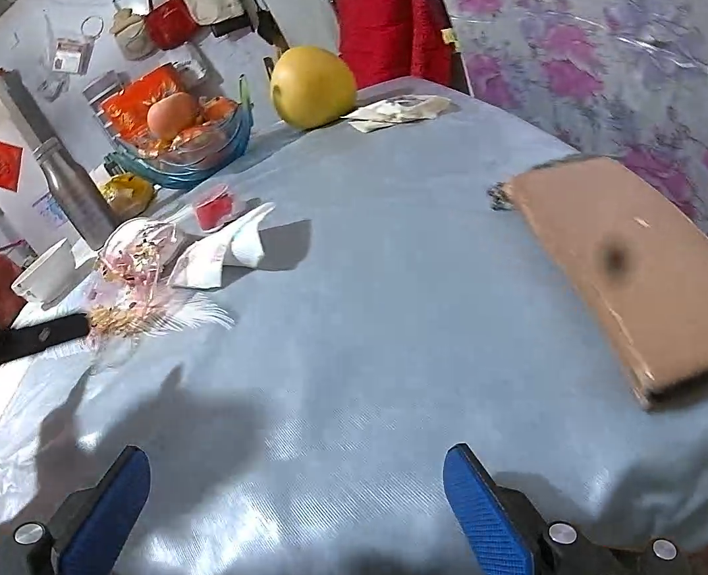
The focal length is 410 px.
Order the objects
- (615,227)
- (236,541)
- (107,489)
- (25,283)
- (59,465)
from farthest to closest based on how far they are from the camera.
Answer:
1. (25,283)
2. (59,465)
3. (615,227)
4. (236,541)
5. (107,489)

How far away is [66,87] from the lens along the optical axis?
1.90 meters

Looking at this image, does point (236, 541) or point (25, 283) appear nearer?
point (236, 541)

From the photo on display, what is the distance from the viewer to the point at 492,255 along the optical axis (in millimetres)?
216

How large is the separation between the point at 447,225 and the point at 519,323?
0.324 feet

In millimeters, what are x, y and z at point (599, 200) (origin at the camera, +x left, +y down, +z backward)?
(-134, -51, -188)

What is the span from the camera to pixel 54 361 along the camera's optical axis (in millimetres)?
319

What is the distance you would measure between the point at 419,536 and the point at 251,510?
0.226ft

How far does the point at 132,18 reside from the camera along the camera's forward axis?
1.77m

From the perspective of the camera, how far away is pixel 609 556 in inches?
2.39

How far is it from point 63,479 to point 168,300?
16.9 cm

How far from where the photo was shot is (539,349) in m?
0.16

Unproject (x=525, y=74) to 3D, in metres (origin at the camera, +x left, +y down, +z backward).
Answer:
(-0.254, -0.311, -0.490)

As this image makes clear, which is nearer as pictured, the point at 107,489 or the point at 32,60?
the point at 107,489

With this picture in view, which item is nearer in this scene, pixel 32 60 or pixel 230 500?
pixel 230 500

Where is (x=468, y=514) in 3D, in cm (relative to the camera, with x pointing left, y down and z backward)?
(-3.2, 5.8, -9.3)

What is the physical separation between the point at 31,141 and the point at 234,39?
1.40 m

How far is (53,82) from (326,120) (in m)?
2.52

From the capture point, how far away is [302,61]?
52.1 centimetres

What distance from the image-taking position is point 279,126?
0.72 m

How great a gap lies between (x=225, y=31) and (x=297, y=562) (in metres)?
2.56

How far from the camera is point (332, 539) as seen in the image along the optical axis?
123 millimetres

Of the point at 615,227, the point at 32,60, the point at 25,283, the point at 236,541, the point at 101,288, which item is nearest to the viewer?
the point at 236,541
